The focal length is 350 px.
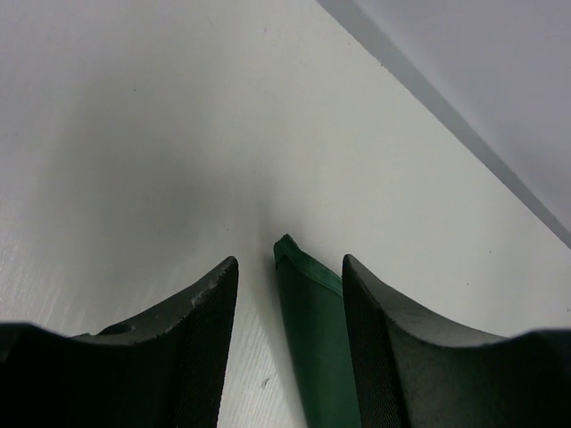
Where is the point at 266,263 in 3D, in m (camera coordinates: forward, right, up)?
(0.181, -0.013, -0.025)

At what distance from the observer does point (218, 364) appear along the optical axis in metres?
0.107

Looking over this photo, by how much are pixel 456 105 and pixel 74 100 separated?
267 mm

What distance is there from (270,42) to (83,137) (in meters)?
0.100

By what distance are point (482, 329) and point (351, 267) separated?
27.6cm

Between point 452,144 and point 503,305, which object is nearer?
point 452,144

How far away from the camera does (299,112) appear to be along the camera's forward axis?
0.188 metres

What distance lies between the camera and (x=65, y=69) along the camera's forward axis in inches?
4.91

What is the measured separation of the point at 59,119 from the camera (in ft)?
0.408

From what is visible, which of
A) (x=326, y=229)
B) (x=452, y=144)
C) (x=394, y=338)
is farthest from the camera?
(x=452, y=144)

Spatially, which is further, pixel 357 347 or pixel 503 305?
pixel 503 305

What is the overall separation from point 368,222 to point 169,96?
139mm

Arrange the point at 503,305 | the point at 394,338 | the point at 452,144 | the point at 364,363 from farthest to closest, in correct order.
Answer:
the point at 503,305 > the point at 452,144 > the point at 364,363 > the point at 394,338

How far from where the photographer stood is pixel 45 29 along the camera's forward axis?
0.396 feet

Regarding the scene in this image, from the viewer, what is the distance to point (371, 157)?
0.737 feet

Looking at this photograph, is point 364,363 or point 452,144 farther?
point 452,144

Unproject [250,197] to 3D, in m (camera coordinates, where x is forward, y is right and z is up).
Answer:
(0.173, -0.020, 0.009)

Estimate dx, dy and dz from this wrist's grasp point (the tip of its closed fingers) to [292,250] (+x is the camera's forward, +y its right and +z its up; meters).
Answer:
(0.030, 0.002, 0.001)

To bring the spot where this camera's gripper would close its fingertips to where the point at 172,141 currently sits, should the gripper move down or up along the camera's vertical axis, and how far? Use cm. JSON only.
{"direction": "up", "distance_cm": 5.0}

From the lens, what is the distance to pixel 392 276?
0.244 meters

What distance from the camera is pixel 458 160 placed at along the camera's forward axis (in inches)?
11.30

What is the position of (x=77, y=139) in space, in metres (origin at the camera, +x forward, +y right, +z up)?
(0.128, -0.079, 0.028)

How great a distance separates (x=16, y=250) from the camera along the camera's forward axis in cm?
11.9

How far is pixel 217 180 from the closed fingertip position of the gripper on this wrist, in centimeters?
4.9

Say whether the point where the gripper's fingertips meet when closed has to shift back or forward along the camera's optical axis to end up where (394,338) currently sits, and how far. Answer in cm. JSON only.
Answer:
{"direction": "back", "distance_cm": 7.8}

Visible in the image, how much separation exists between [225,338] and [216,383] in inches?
0.63

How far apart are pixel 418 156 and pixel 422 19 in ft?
0.293
